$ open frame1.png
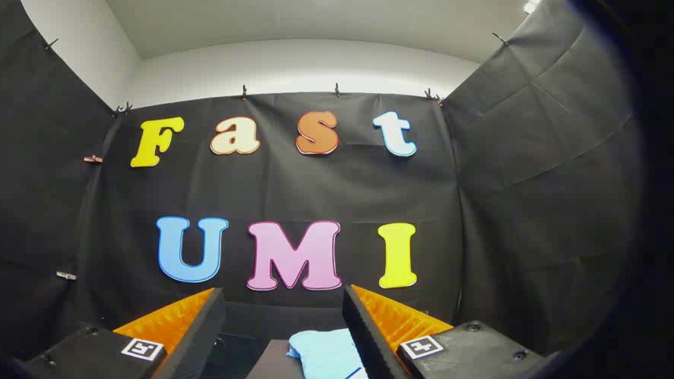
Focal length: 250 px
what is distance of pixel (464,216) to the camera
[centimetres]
around 104.1 cm
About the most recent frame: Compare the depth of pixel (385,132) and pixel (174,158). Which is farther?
pixel (385,132)
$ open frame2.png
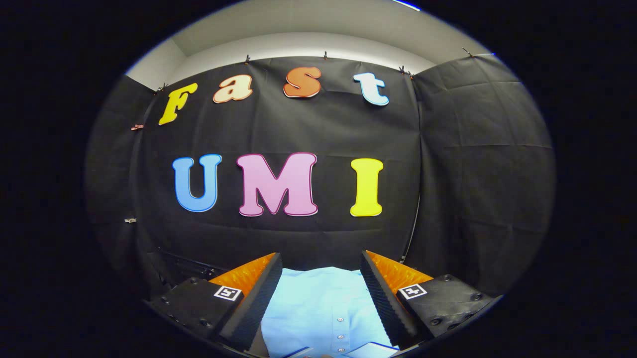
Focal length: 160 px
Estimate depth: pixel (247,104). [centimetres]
around 65.3 cm
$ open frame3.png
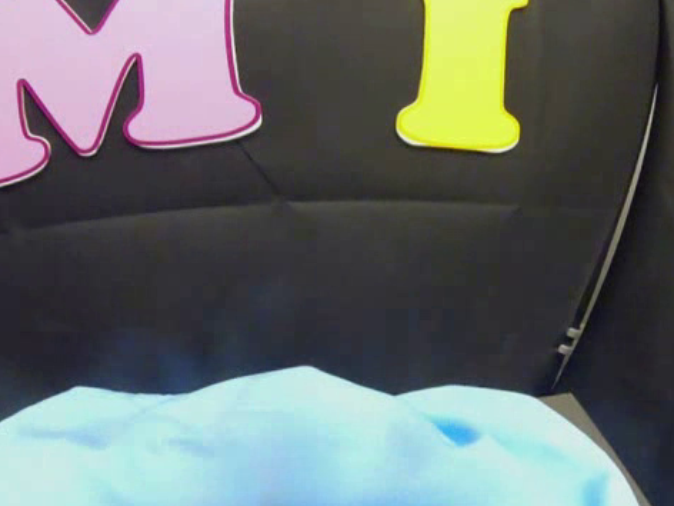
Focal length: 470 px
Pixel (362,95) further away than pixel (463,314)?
no
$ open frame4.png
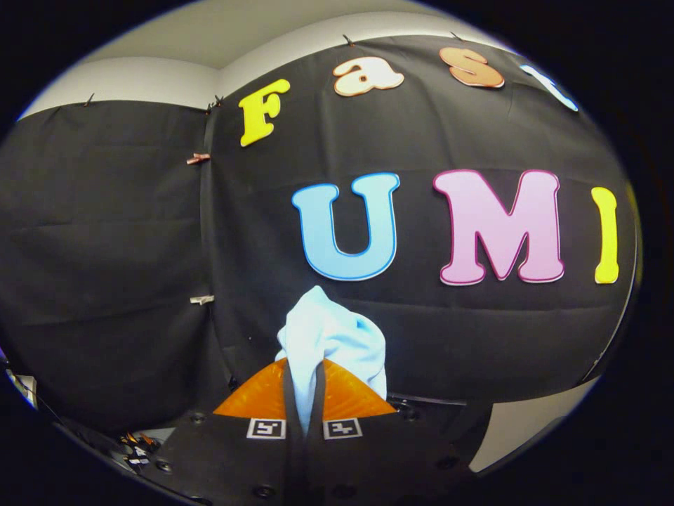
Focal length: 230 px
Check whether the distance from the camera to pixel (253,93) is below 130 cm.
yes
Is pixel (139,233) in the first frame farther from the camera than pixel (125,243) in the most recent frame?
yes
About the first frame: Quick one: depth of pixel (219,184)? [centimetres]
around 94.7 cm
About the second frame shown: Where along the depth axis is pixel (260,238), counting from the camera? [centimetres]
around 65.0 cm
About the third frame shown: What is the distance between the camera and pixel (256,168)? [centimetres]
around 50.4 cm
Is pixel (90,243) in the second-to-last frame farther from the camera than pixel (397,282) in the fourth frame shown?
no
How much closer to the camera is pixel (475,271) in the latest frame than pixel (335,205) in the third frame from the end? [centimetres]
22.1 cm
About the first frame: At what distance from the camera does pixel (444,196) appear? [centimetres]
around 108.2 cm
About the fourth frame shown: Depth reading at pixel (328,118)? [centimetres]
around 60.7 cm
